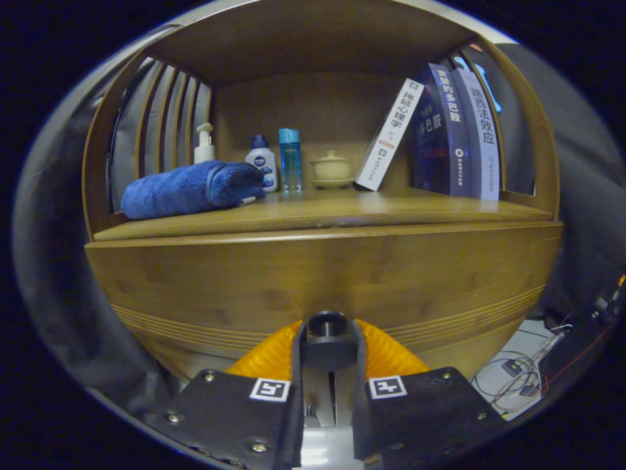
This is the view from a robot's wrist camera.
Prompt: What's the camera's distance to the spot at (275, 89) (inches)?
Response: about 15.6 inches

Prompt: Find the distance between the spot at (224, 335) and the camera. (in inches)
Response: about 6.0 inches

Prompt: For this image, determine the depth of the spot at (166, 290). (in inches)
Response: about 5.7 inches

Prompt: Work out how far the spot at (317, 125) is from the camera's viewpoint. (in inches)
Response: about 16.8 inches

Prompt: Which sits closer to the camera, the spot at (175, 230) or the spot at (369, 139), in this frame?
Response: the spot at (175, 230)

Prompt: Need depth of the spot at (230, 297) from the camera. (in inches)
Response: about 5.6 inches

